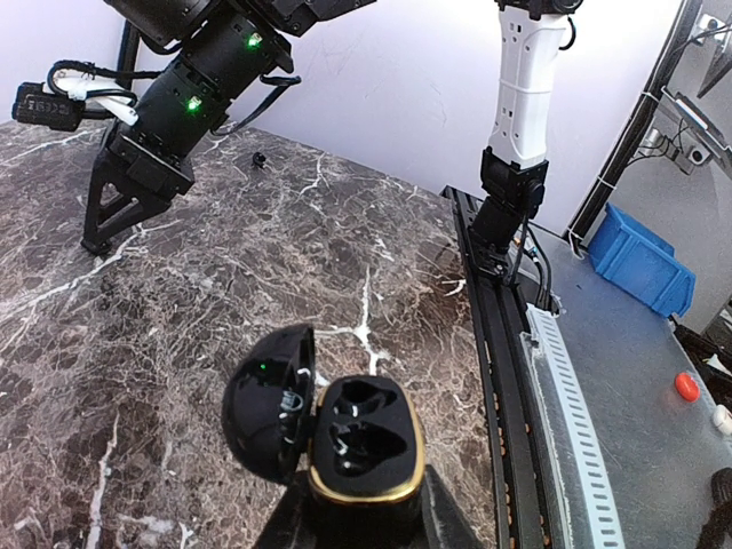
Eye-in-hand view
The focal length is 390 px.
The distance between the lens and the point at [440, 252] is 0.489 m.
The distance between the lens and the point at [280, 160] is 0.554 m.
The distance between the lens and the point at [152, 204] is 0.247 m.
